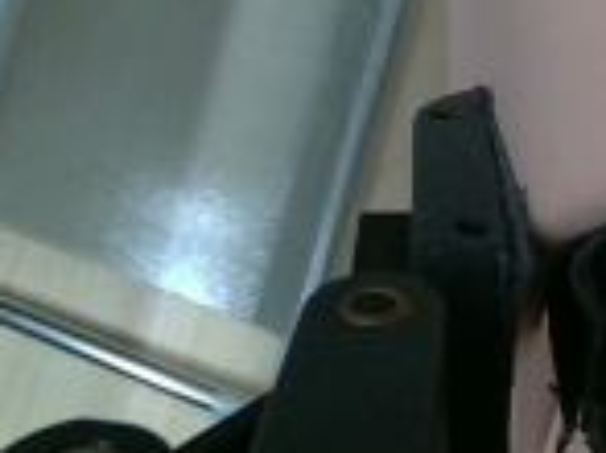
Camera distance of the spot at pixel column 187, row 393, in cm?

approximately 34 cm

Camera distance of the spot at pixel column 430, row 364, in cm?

approximately 7 cm

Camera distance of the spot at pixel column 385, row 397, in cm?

approximately 7 cm

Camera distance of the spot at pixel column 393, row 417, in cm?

approximately 6 cm

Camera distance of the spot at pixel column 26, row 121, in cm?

approximately 36 cm

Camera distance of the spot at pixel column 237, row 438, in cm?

approximately 7 cm

